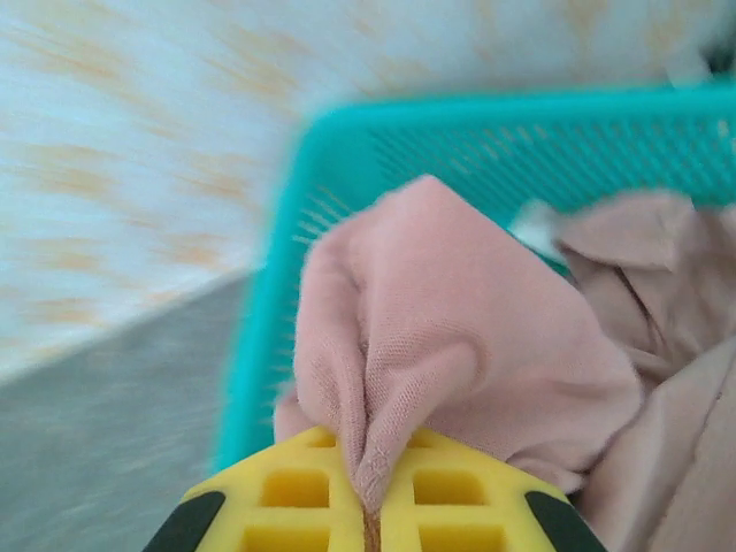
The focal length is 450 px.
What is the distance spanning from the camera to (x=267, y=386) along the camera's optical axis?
0.26 meters

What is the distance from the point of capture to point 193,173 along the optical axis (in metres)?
0.32

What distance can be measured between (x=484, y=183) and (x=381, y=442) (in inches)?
11.34

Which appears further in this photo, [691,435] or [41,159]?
[41,159]

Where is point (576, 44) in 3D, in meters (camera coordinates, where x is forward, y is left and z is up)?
(0.326, -0.150, 0.167)

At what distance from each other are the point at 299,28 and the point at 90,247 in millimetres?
237

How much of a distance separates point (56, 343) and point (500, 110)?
459 mm

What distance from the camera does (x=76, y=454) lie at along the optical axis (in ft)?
1.30

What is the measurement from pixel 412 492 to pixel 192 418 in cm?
36.3

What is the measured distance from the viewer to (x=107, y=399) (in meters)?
0.41

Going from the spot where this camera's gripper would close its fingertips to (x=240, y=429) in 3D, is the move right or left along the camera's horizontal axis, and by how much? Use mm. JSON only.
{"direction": "left", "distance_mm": 73}

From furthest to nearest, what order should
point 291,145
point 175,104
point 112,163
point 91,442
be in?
point 91,442 > point 291,145 > point 112,163 > point 175,104

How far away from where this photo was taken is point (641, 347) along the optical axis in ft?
0.89

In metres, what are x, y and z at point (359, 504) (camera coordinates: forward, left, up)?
(0.061, 0.002, -0.032)

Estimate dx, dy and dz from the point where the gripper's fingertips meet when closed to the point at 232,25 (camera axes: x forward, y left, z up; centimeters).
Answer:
(14.4, 7.5, 16.6)

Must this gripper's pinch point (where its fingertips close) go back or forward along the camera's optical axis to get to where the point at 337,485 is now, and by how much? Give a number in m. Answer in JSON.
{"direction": "back", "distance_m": 0.027}

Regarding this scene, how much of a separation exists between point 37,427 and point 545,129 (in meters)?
0.50

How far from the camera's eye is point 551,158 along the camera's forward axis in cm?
29.3

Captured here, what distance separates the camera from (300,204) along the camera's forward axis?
0.976 ft

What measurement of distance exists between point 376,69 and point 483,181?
4.27 inches

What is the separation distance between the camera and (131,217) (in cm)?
33.7

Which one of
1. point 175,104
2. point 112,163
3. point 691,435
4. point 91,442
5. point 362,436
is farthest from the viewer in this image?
point 91,442

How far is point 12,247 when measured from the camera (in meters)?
0.32

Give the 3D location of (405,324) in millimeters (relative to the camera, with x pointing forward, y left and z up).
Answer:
(85, -6, -10)

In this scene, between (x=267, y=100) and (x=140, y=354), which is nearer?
(x=267, y=100)

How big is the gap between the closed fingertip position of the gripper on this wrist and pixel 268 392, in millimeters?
185

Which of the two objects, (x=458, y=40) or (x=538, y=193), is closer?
(x=458, y=40)
